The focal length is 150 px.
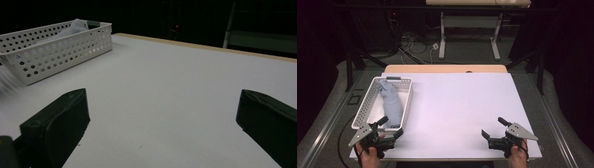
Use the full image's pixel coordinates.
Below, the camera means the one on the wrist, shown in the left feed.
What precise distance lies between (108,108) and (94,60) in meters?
0.236

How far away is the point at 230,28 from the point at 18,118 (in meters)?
1.594

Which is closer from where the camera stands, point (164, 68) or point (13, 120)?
point (13, 120)

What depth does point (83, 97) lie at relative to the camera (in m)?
0.077

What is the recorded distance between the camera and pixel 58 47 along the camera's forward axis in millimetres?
375

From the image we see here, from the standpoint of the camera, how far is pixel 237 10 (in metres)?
1.278

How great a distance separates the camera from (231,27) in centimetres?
137.6

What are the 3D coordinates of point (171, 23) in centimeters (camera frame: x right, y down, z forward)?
(28.7, -73.1, 183.7)

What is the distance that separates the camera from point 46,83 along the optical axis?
1.173 ft

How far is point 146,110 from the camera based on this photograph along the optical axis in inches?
10.35

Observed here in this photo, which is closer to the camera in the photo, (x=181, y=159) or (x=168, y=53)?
(x=181, y=159)

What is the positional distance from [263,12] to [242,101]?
1.471m

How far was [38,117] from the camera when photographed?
5.8 cm

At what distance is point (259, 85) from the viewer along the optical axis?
306 millimetres

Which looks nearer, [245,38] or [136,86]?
[136,86]

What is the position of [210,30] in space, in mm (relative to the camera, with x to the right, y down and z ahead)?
(650, -551, 1583)

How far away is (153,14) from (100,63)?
143.4cm

